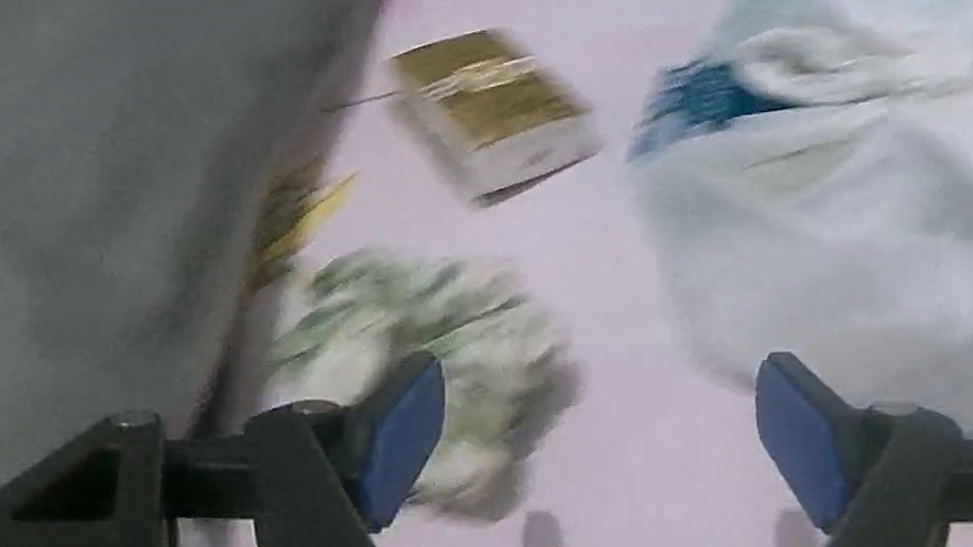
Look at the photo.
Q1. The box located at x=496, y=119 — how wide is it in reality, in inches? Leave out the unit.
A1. 2.2

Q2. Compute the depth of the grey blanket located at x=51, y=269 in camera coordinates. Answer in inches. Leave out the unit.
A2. 7.4

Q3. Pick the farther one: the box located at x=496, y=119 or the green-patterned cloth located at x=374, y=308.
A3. box

